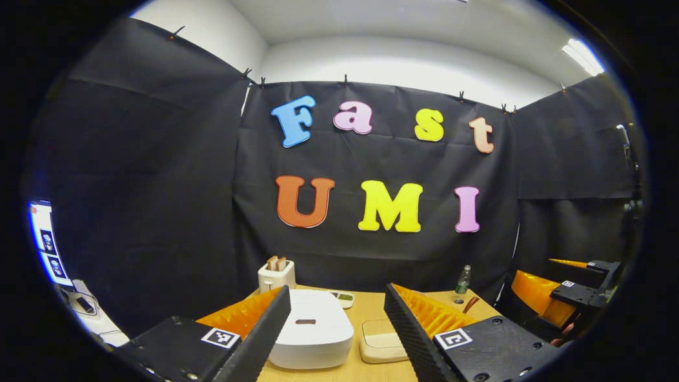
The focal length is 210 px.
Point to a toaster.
x=275, y=275

